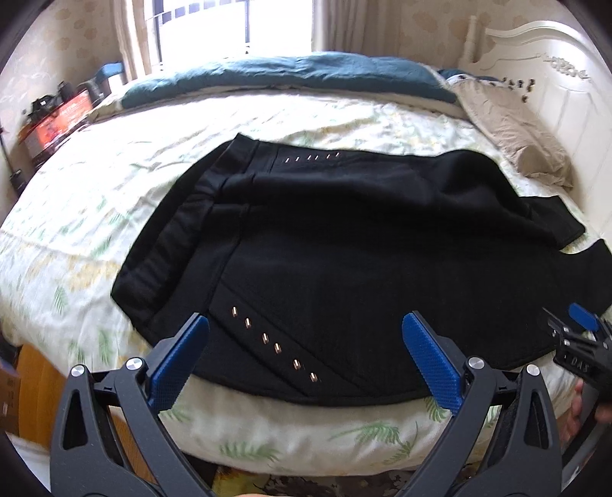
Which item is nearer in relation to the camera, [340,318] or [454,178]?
[340,318]

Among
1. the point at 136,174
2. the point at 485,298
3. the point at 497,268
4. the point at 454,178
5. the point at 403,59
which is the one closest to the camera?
the point at 485,298

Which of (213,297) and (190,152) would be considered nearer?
(213,297)

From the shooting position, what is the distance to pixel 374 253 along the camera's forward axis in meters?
0.211

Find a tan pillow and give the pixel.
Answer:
[516,130]

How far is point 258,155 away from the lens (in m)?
0.319

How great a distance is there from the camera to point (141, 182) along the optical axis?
29.3 centimetres

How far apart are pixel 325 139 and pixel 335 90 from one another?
1.190 feet

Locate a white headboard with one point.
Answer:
[555,77]

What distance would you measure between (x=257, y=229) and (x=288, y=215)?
0.106ft

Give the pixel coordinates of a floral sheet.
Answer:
(96, 199)

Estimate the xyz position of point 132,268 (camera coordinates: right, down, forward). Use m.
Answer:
(-0.148, 0.017, 0.161)

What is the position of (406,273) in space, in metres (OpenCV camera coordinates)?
(0.091, 0.023, 0.198)

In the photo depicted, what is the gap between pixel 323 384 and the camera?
0.144 m

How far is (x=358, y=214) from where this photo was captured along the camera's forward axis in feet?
0.753

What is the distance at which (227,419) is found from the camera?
0.434 ft

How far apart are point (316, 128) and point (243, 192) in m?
0.244

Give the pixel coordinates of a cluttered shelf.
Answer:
(57, 115)

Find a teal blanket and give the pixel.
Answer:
(291,77)

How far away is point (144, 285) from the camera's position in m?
0.160

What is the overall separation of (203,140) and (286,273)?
1.087 ft

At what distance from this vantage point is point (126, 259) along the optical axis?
0.161 m
